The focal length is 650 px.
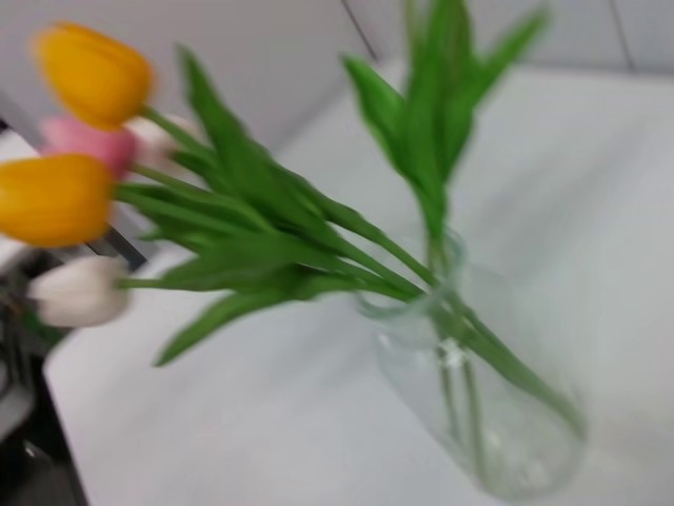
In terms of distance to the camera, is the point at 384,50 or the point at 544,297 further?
the point at 384,50

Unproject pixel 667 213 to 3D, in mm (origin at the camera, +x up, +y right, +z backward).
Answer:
(21, 215, -409)

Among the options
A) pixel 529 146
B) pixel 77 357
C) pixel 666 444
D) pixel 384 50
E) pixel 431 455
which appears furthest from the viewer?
pixel 384 50

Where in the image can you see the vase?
[495, 423]

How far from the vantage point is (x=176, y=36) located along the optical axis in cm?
78.4

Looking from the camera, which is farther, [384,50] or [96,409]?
[384,50]

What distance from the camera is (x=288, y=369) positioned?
50.9 cm

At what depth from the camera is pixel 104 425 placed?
1.907 feet

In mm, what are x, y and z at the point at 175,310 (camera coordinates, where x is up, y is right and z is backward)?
(-61, -138, -627)

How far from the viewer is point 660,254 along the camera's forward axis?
39.0cm

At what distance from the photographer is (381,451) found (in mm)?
423

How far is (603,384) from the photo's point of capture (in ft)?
1.177

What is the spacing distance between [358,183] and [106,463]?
1.158ft

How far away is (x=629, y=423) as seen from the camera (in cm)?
34.2

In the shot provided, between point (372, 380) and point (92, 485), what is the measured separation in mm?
261

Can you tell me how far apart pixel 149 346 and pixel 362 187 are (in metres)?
0.262

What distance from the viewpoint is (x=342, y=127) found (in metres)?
0.771

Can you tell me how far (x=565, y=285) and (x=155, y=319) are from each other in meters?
0.385
